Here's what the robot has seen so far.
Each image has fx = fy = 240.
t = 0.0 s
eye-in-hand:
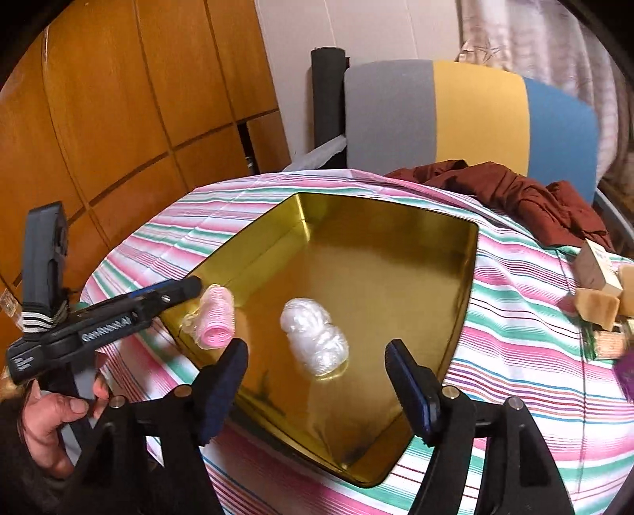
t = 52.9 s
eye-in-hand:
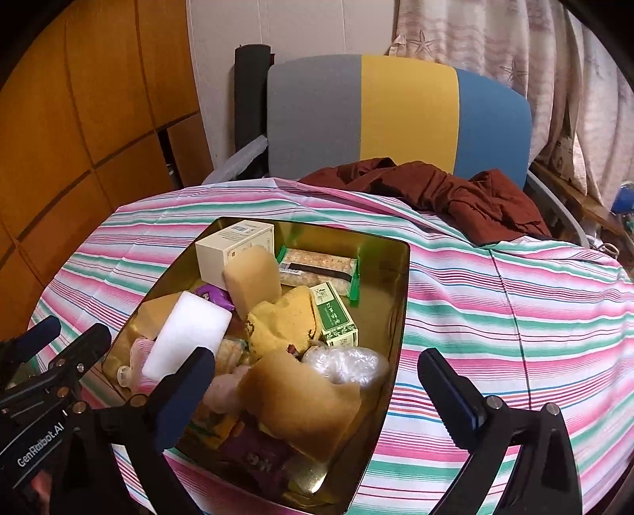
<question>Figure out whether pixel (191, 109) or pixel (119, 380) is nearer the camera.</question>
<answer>pixel (119, 380)</answer>
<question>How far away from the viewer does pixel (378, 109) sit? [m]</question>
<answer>0.708</answer>
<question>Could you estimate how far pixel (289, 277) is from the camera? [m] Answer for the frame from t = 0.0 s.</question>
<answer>0.299</answer>
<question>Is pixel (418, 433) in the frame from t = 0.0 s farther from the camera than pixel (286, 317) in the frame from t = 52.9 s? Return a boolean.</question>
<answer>False</answer>
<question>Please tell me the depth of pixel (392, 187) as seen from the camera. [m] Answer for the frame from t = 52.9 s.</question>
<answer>0.420</answer>
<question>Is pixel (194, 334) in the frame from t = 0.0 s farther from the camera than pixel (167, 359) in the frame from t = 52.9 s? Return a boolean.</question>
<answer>True</answer>
